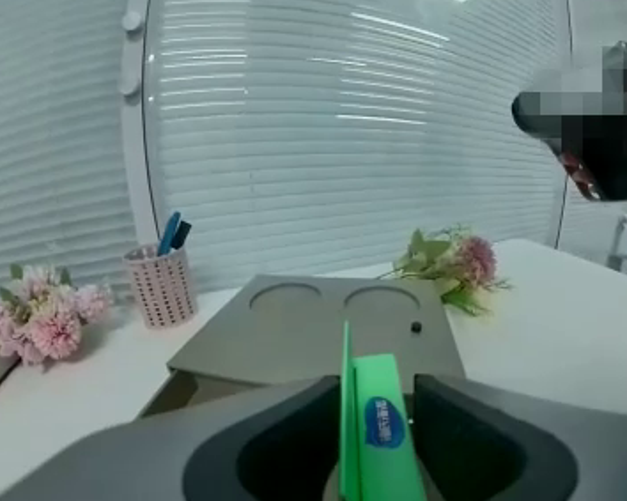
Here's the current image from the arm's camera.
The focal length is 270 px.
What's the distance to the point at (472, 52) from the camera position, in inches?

Somewhere near 17.4 inches.

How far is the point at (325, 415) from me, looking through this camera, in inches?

Maybe 3.6 inches.

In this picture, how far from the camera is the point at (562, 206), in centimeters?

It's roughly 64.8 centimeters from the lens.

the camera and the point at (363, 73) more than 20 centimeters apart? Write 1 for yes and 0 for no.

1

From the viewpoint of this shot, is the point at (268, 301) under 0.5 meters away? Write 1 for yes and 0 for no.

1

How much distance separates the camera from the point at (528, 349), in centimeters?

22.1 centimeters or so.

